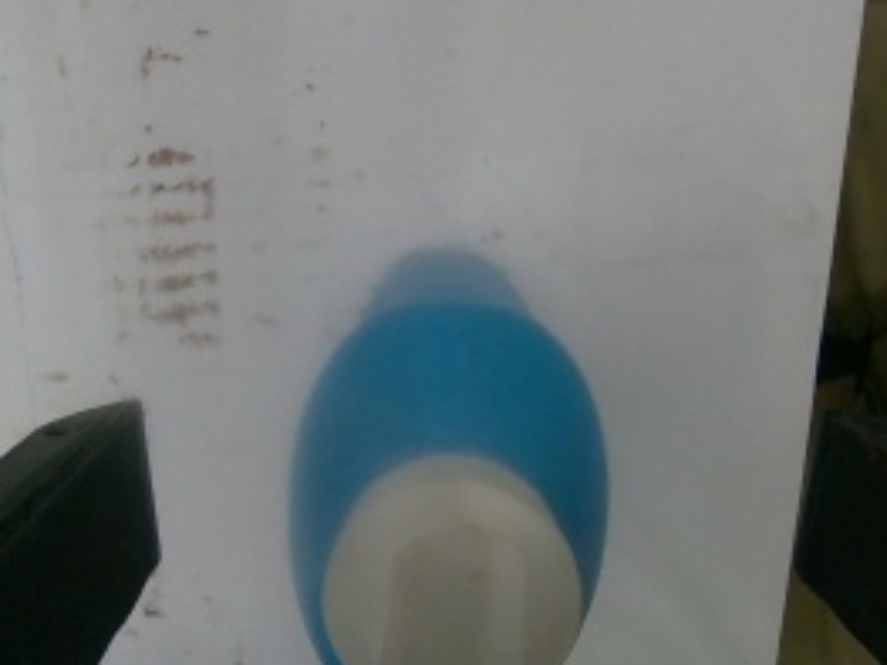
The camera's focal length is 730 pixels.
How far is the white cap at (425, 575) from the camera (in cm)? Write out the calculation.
Physical size ≈ 3.1 cm
Edge pixels: (342, 534), (569, 647)
Size in the image = √((569 − 342)² + (647 − 534)²) = 254 px
Depth = focal length × physical size / size in the image = 730 × 3.1 / 254 = 8.9 cm
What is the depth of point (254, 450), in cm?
28.4
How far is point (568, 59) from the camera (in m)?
0.251
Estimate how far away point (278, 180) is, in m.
0.262
